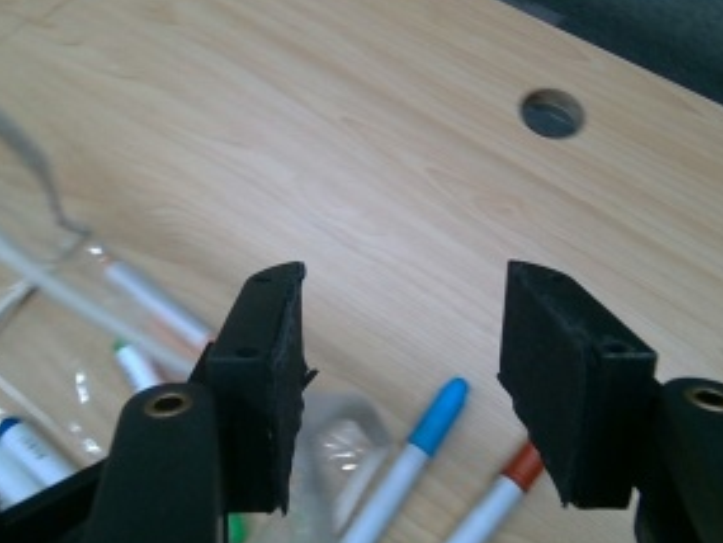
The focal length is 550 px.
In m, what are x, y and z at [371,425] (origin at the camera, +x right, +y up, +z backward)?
(0.006, -0.086, -0.311)

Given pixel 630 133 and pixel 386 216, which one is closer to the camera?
pixel 386 216

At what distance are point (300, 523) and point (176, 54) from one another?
0.357 m

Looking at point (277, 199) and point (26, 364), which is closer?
point (26, 364)

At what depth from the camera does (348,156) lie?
1.296 feet

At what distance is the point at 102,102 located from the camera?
41.2 centimetres

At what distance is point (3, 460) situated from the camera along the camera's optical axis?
11.33 inches

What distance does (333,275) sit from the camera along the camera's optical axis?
35.5cm

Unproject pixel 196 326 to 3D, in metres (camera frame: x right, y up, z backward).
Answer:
(-0.098, -0.032, -0.326)

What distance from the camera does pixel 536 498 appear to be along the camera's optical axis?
0.300 metres

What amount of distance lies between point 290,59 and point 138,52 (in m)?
0.122

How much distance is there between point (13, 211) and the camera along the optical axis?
37.0 cm

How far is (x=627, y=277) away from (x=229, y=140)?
28.9 centimetres

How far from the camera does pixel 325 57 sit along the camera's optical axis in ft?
1.428

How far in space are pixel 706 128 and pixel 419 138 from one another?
21.7cm

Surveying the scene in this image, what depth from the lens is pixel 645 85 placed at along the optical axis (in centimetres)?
43.0

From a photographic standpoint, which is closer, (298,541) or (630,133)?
(298,541)
